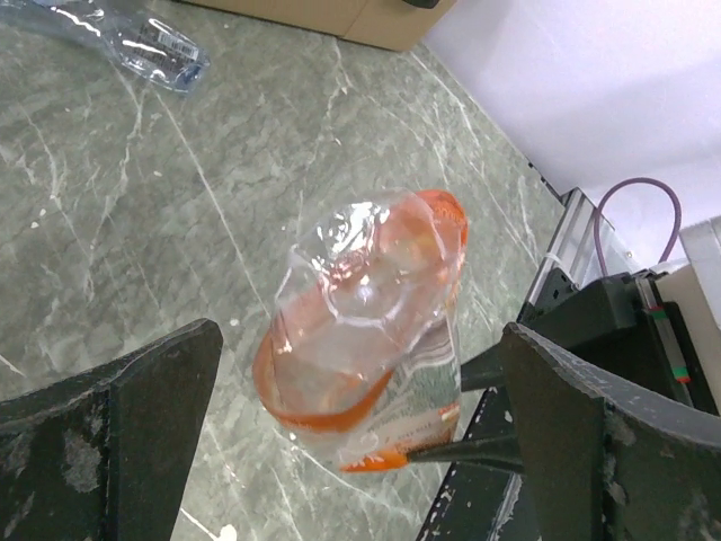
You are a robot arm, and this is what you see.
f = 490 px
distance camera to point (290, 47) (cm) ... 51.7
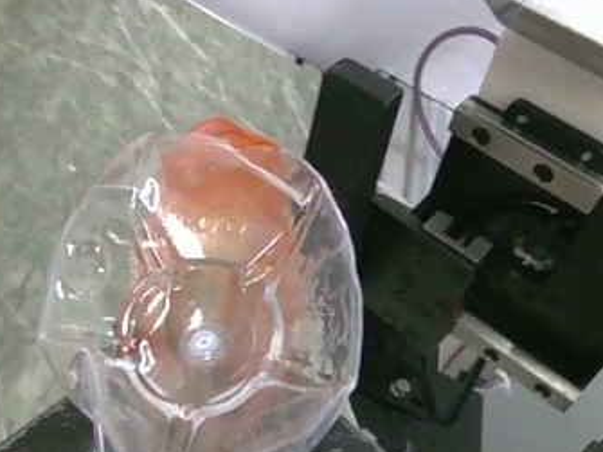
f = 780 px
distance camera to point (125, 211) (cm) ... 10.7
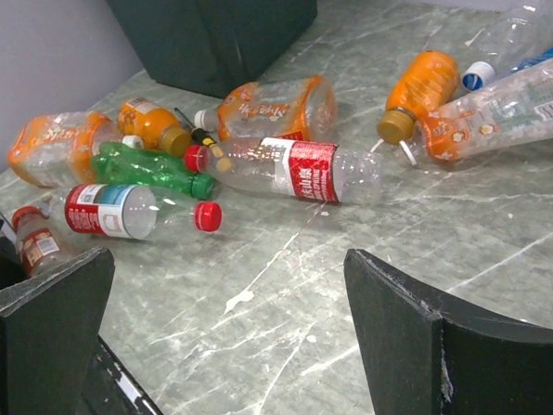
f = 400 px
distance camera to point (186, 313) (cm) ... 40.5
